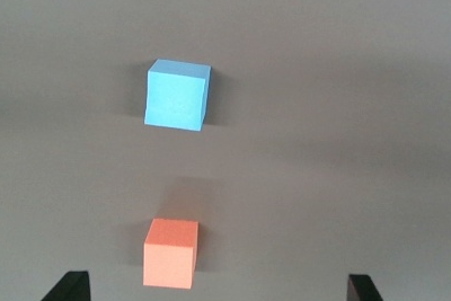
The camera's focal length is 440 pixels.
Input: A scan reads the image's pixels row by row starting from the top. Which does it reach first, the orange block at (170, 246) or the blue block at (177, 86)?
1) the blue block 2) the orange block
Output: 1)
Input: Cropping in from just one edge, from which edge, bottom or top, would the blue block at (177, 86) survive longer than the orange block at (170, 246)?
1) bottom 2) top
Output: 1)
